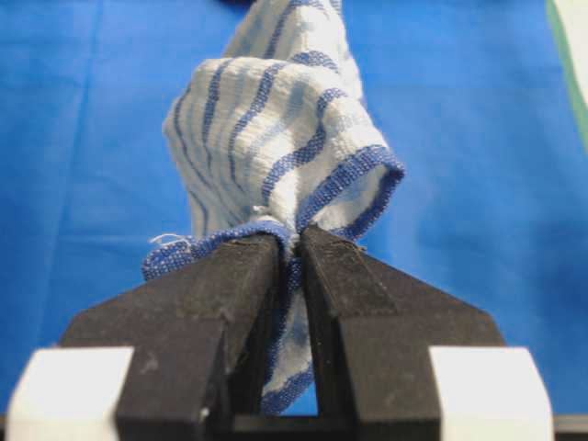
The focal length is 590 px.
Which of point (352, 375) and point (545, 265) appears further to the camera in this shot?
point (545, 265)

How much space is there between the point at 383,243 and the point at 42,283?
0.306 metres

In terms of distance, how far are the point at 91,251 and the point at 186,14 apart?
0.996ft

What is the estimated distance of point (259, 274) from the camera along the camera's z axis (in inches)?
4.82

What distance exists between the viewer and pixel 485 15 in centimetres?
68.6

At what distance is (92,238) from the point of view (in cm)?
53.3

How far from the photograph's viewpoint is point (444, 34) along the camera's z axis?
2.205 ft

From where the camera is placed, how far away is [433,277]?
20.61 inches

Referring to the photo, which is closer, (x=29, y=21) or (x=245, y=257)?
(x=245, y=257)

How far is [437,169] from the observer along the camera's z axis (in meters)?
0.583

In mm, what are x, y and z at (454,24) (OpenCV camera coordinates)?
(199, -224, 679)

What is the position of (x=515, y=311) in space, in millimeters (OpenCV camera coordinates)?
(202, 83, 507)

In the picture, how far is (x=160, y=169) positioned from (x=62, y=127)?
116mm

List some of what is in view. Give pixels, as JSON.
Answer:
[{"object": "towel", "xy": [277, 138]}]

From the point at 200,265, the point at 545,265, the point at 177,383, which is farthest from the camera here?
the point at 545,265

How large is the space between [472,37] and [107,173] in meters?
0.434

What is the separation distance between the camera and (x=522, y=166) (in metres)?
0.587

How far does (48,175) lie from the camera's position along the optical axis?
56.5 centimetres
